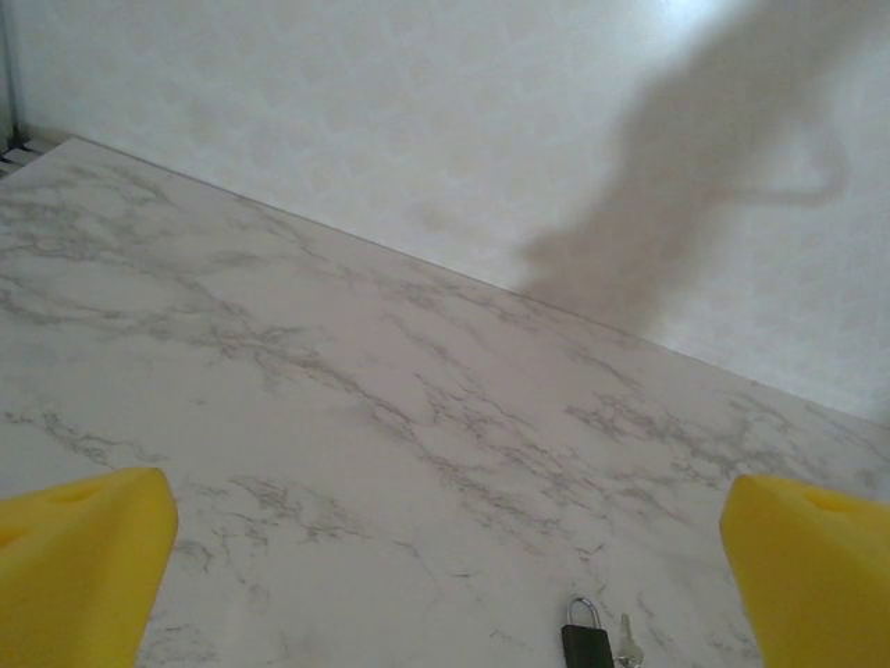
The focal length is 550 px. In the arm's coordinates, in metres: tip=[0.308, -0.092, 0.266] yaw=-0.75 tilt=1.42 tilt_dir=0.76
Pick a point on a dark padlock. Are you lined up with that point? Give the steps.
Dark padlock: pixel (586, 646)
Spot straight below the gripper: below the picture
Gap right in the picture ≈ 0.193 m
Gap up in the picture ≈ 0.091 m
Picture right, in the arm's axes = (cos(yaw), sin(yaw)) = (cos(-0.75), sin(-0.75)) = (0.732, -0.682)
Picture up, in the arm's axes = (-sin(yaw), cos(yaw)) = (0.682, 0.732)
Move = gap right * picture right + gap up * picture up = 0.193 * (0.732, -0.682) + 0.091 * (0.682, 0.732) = (0.203, -0.065) m
New position = tip + move = (0.308, -0.092) + (0.203, -0.065) = (0.511, -0.157) m
Length of the move = sqrt(0.203^2 + (-0.065)^2) = 0.213 m
Lined up (within 0.02 m)? 0.213 >= 0.02, so no
